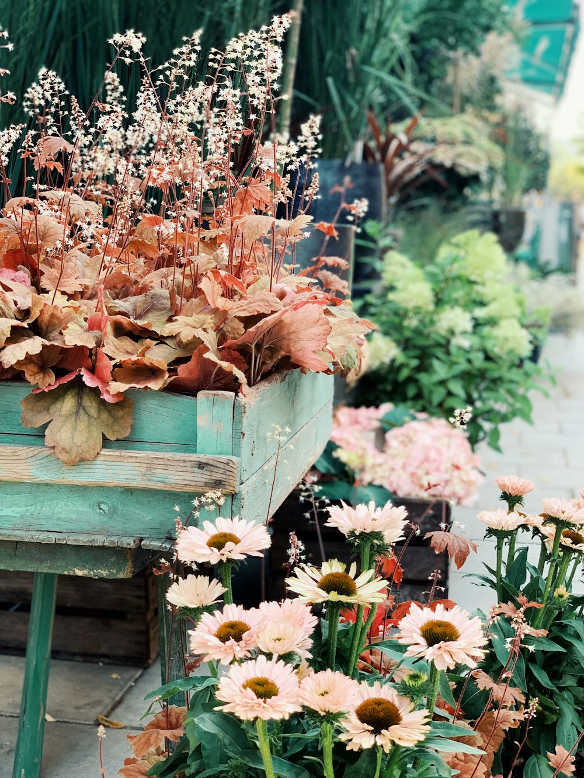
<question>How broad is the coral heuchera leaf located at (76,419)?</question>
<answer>13 cm</answer>
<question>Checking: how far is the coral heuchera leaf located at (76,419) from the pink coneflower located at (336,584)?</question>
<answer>38 cm</answer>
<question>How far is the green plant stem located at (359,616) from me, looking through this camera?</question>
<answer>138 cm</answer>
